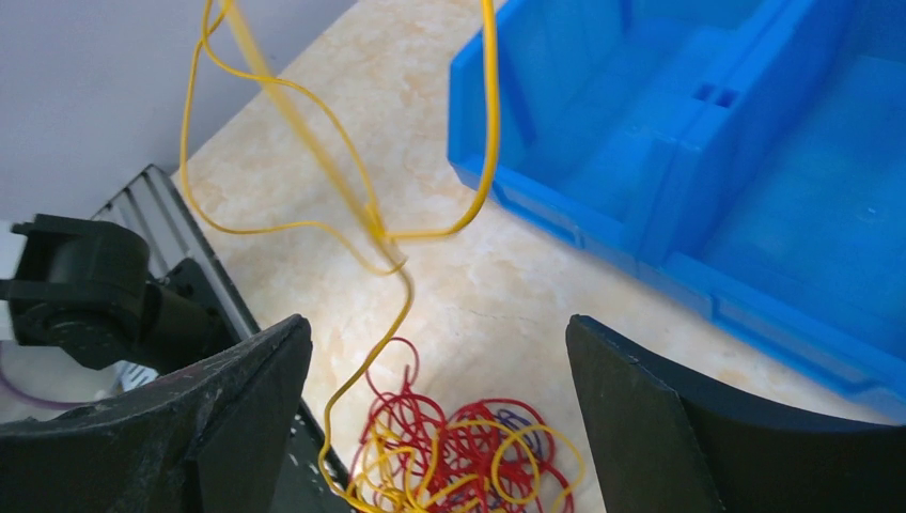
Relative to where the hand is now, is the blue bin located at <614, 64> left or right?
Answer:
right
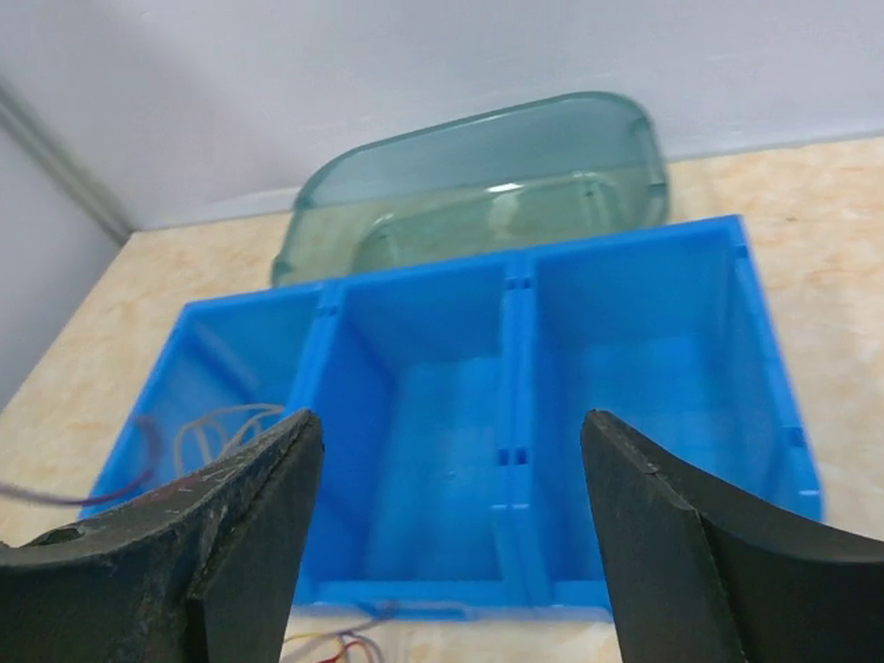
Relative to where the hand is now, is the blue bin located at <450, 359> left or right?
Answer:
left
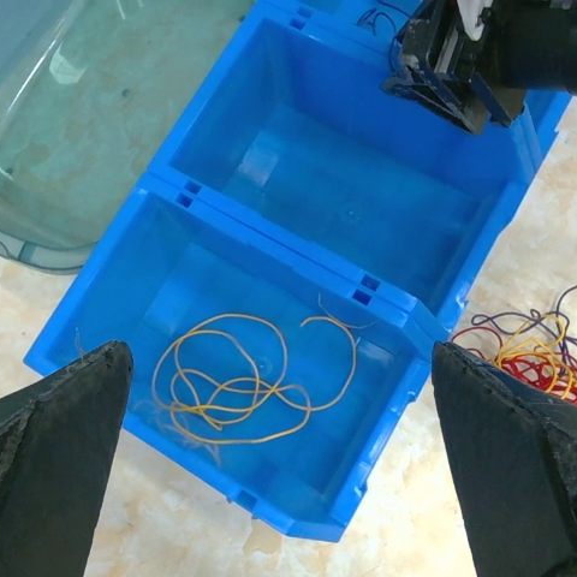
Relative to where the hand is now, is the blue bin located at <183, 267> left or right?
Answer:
left
